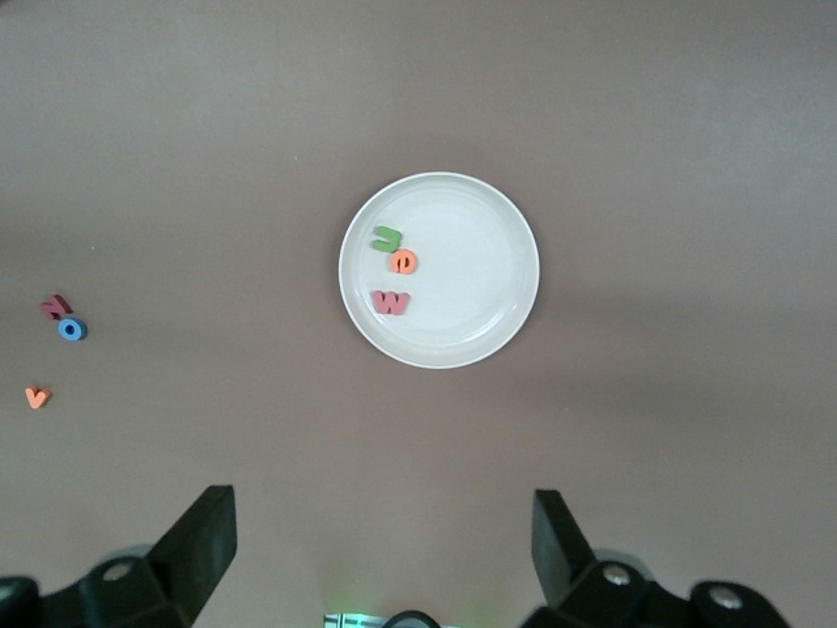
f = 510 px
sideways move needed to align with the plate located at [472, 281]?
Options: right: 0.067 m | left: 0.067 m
right: 0.067 m
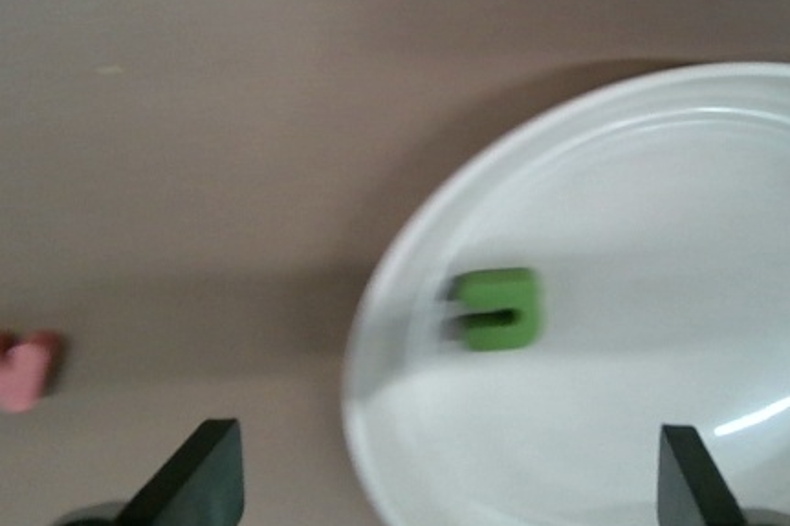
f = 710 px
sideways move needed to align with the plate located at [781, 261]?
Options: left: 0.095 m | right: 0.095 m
right: 0.095 m
